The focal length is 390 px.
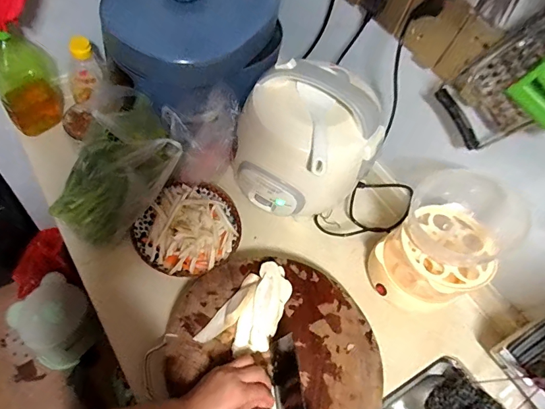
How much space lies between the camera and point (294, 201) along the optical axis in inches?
25.63

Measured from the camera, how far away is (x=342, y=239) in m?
0.768

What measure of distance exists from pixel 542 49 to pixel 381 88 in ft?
0.871

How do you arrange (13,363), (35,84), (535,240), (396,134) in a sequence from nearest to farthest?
(535,240)
(35,84)
(396,134)
(13,363)

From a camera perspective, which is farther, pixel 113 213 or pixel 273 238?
pixel 273 238

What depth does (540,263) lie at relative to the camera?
630mm

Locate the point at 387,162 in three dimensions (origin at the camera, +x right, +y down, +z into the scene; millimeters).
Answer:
(233, -84, 880)

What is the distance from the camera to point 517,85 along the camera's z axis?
525 mm

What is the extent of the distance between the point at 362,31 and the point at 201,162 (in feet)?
1.153

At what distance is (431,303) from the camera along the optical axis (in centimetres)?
65.9

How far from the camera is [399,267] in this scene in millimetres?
674

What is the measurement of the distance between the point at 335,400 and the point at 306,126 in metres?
0.410

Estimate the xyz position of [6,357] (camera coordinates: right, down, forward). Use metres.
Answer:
(-0.967, 0.559, 1.218)

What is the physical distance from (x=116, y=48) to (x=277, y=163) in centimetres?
32.7

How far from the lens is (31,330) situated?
3.583 ft

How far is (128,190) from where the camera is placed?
586 millimetres

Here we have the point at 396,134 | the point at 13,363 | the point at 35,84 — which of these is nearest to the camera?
the point at 35,84

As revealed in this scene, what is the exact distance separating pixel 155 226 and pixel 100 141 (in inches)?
6.80

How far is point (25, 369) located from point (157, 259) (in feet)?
3.367

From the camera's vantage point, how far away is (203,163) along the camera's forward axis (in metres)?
0.703

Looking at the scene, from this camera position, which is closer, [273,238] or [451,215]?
[451,215]

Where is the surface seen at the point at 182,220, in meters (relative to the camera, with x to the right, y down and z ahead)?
(-0.153, 0.027, 0.633)

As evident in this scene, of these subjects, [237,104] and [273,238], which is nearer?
[237,104]
